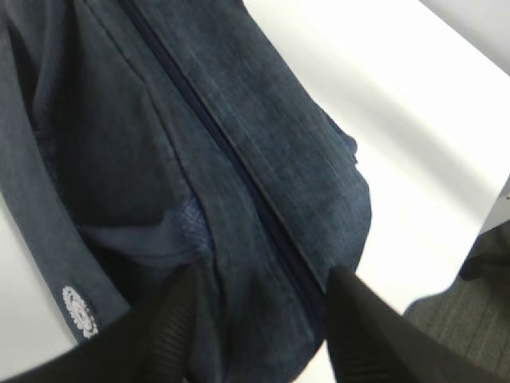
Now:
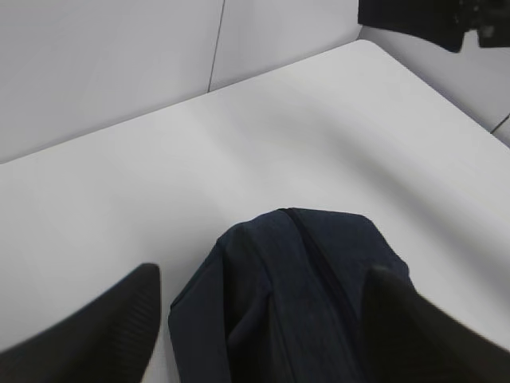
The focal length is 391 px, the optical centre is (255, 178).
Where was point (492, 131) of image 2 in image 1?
out of view
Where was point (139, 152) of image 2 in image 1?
out of view
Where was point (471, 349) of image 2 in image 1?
on the gripper
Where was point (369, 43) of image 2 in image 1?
out of view
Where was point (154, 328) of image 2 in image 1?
on the gripper
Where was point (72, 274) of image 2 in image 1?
out of view
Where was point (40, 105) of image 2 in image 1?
out of view
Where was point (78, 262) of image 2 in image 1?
out of view
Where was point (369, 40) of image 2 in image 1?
out of view
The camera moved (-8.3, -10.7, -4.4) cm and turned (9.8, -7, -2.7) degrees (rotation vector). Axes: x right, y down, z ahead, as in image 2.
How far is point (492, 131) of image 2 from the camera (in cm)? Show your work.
Match in image 1: out of view, so can't triangulate
Depth ≈ 68.5 cm
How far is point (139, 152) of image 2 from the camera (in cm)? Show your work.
Match in image 1: out of view, so can't triangulate
Depth ≈ 48.6 cm
